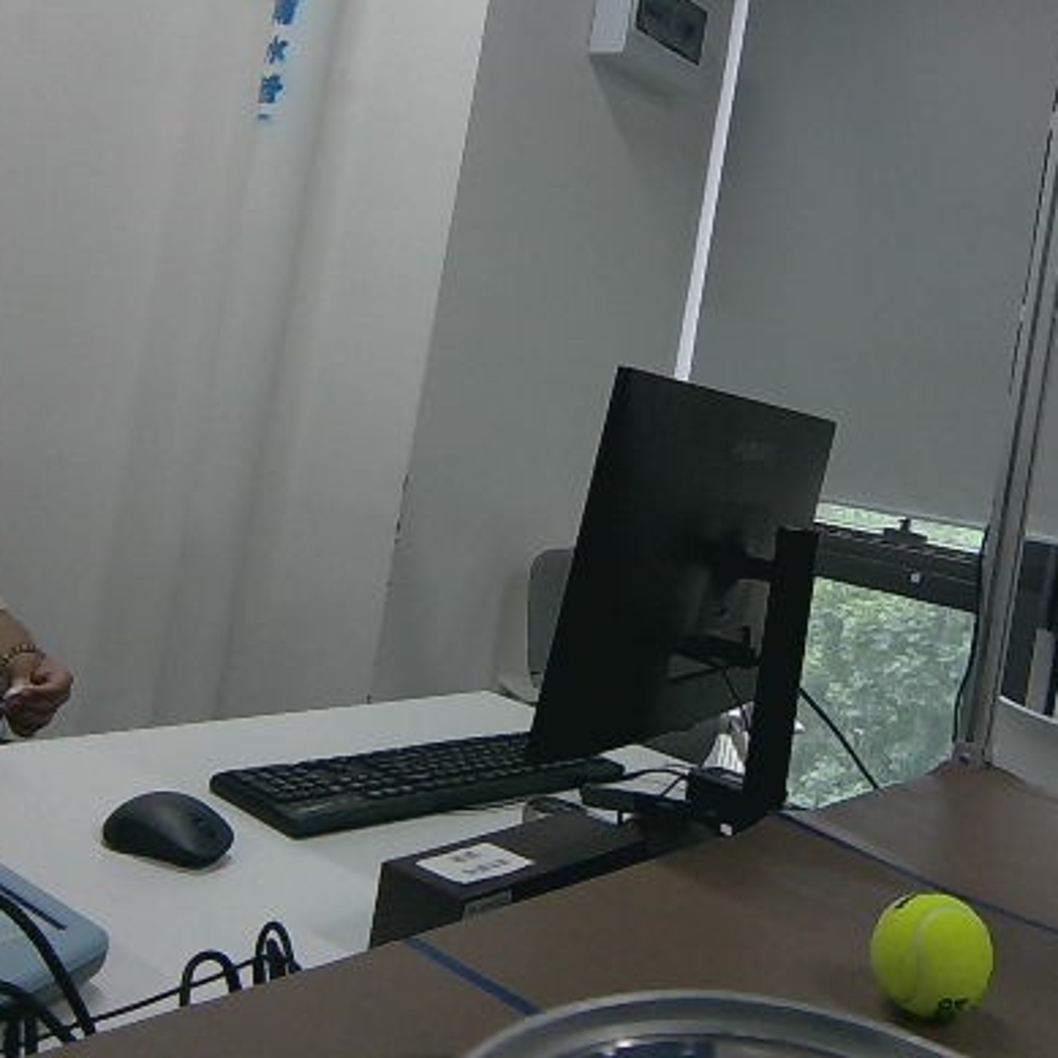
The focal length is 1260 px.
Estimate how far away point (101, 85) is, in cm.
224.8
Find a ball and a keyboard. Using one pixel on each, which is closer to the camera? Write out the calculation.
Ball: at (928, 942), depth: about 70.7 cm
Keyboard: at (311, 798), depth: about 114.8 cm
Depths: 70.7 < 114.8
Closer: ball
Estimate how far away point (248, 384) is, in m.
2.358
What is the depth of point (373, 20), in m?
2.391
